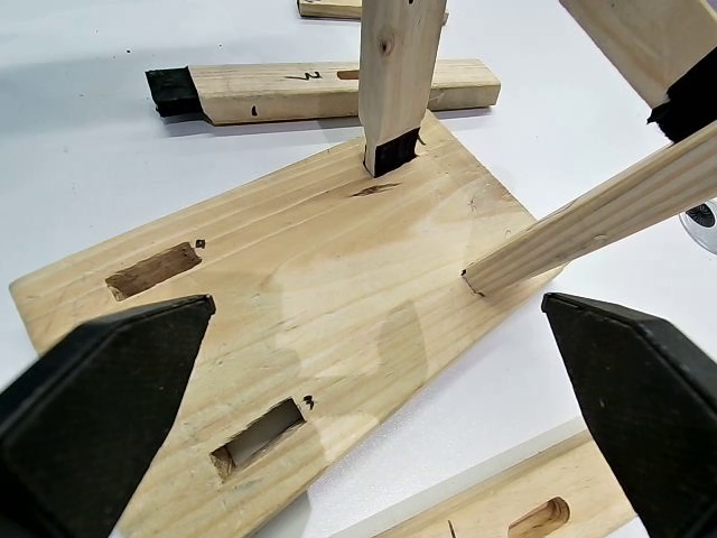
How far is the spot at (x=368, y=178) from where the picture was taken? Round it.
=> 20 centimeters
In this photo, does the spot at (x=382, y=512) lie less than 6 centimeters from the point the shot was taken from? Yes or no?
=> no
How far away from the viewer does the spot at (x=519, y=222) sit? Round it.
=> 20 centimeters
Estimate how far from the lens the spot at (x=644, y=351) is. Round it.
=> 6 centimeters
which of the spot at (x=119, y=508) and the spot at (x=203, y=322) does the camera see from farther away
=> the spot at (x=203, y=322)
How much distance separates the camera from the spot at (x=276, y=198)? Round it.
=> 19 centimeters
